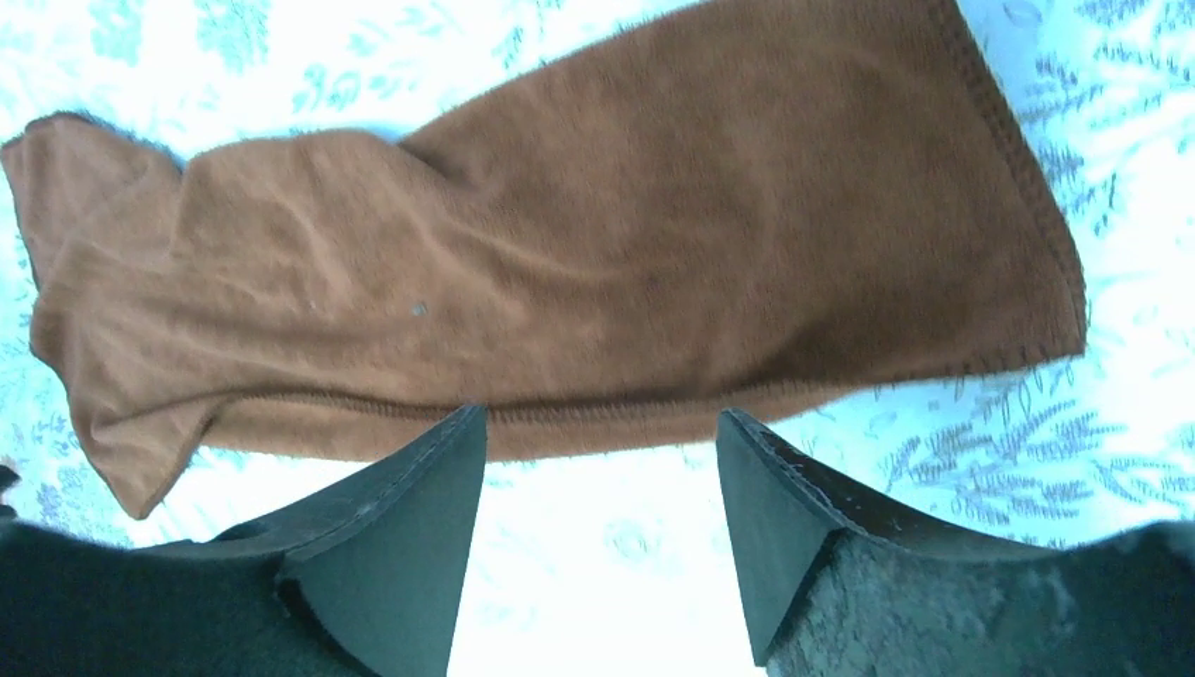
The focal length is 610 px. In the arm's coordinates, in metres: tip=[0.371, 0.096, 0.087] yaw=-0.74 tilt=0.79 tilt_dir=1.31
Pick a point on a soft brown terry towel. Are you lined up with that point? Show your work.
Soft brown terry towel: pixel (732, 217)
Spot straight below the gripper: (696, 354)
Offset right in the picture ≈ 0.010 m
Offset up in the picture ≈ 0.048 m
Picture right, in the arm's axes = (cos(yaw), sin(yaw)) = (cos(-0.74), sin(-0.74)) = (0.738, -0.674)
Picture up, in the arm's axes = (-sin(yaw), cos(yaw)) = (0.674, 0.738)
Move = offset right × picture right + offset up × picture up = 0.010 × (0.738, -0.674) + 0.048 × (0.674, 0.738) = (0.040, 0.029) m
Target = tip + move = (0.371, 0.096) + (0.040, 0.029) = (0.411, 0.125) m
Length of the move = √(0.040² + 0.029²) = 0.049 m
Lined up (within 0.02 m)? 0.049 ≥ 0.02, so no
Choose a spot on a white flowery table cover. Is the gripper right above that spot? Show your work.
White flowery table cover: pixel (1043, 454)
Spot straight below the gripper: (696, 354)
Offset right in the picture ≈ 0.109 m
Offset up in the picture ≈ -0.023 m
Picture right, in the arm's axes = (cos(yaw), sin(yaw)) = (cos(-0.74), sin(-0.74)) = (0.738, -0.674)
Picture up, in the arm's axes = (-sin(yaw), cos(yaw)) = (0.674, 0.738)
Move = offset right × picture right + offset up × picture up = 0.109 × (0.738, -0.674) + (-0.023) × (0.674, 0.738) = (0.065, -0.090) m
Target = tip + move = (0.371, 0.096) + (0.065, -0.090) = (0.436, 0.006) m
Length of the move = √(0.065² + (-0.090)²) = 0.111 m
Lined up (within 0.02 m)? 0.111 ≥ 0.02, so no
